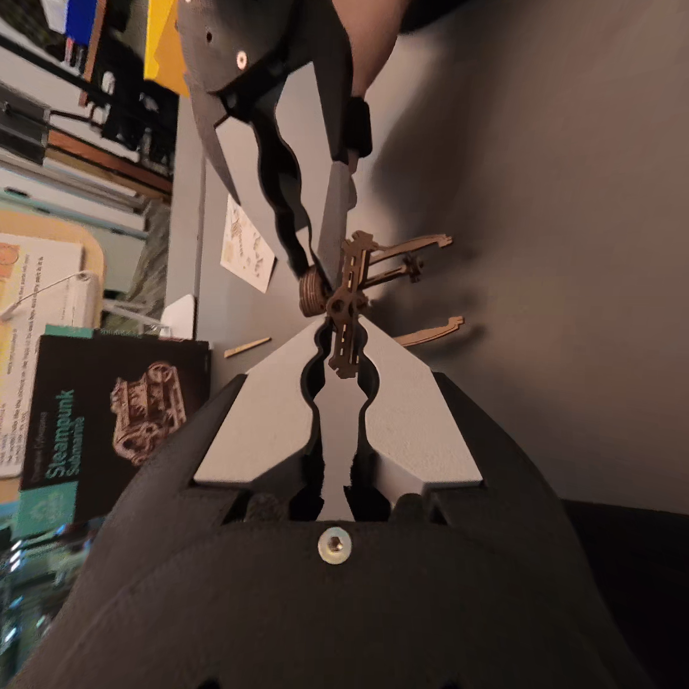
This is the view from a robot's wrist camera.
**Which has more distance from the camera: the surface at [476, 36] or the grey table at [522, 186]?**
Given the grey table at [522, 186] and the surface at [476, 36], the farther one from the lens is the surface at [476, 36].

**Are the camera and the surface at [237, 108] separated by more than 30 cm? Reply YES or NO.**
NO

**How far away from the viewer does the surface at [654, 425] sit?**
Along the camera's viewing axis, the surface at [654, 425] is 11.9 cm out.

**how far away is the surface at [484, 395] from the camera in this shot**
From where the picture was taken, the surface at [484, 395] is about 16.3 cm away.

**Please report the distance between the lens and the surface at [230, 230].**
From where the picture was taken, the surface at [230, 230] is about 39.4 cm away.

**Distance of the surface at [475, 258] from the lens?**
The image puts the surface at [475, 258] at a depth of 17.5 cm.

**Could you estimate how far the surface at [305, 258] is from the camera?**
The surface at [305, 258] lies at roughly 17.4 cm from the camera.

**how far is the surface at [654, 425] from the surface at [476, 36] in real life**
Between the surface at [476, 36] and the surface at [654, 425], the distance is 24.7 cm.

